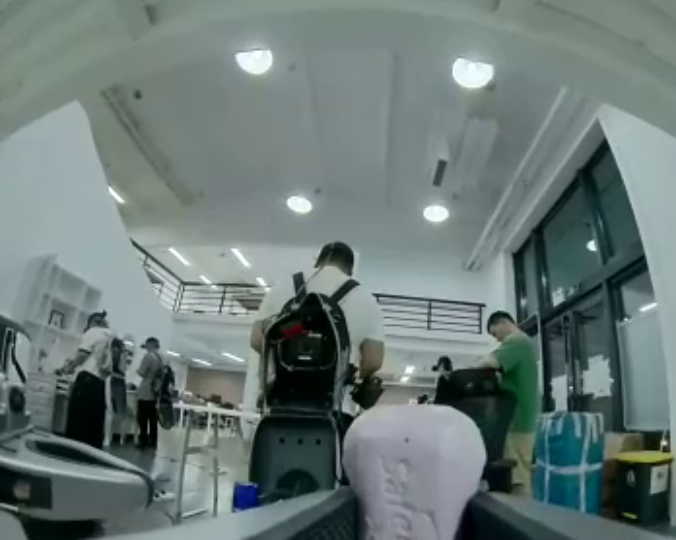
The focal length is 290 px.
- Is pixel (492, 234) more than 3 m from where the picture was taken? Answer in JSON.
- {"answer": true}
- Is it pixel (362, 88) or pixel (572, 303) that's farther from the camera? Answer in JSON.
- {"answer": "pixel (362, 88)"}
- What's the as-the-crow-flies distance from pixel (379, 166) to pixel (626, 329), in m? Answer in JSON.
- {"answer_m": 4.74}
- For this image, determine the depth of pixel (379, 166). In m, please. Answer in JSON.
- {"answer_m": 5.49}
